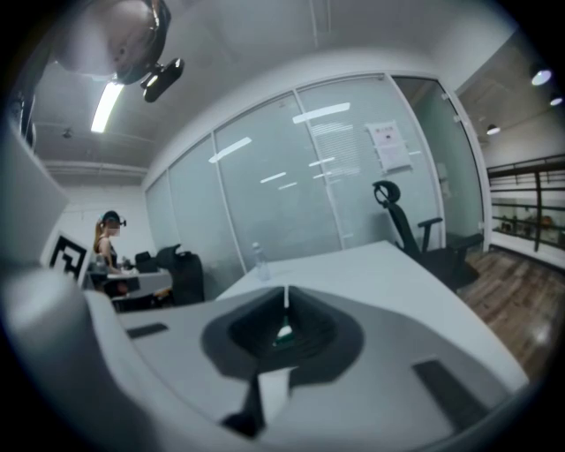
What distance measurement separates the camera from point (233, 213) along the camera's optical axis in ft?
4.625

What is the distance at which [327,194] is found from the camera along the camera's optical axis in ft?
3.681

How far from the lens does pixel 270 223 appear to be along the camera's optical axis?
1.302 metres

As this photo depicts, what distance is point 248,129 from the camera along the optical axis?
1256 mm

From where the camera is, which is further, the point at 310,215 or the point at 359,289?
the point at 310,215

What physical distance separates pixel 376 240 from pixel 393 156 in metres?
0.776

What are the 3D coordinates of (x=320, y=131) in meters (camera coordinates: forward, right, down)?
(1.070, 0.325, -0.855)

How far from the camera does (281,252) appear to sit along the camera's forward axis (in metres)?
1.305

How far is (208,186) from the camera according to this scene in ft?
4.845

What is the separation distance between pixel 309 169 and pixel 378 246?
0.837 metres

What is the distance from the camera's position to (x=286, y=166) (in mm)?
1193

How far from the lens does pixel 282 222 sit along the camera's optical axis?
1.265 metres

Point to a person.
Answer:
(107,243)

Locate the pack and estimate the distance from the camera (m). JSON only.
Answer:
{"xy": [283, 334], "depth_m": 0.246}

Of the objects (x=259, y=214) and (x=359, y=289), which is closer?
(x=359, y=289)

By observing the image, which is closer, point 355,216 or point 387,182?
point 387,182

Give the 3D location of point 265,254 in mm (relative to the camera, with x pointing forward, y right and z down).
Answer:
(1357, -216, 333)

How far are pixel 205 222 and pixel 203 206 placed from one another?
0.205m

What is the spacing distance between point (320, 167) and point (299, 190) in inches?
10.87
